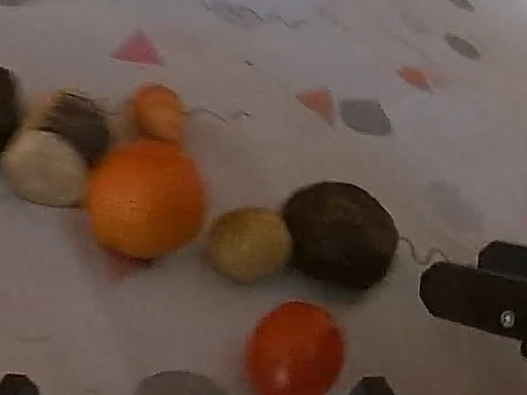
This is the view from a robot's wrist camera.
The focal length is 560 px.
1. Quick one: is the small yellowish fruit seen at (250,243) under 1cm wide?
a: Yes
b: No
b
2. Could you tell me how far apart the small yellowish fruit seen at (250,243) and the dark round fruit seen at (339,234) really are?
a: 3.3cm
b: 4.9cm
a
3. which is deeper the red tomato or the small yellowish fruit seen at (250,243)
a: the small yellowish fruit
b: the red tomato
a
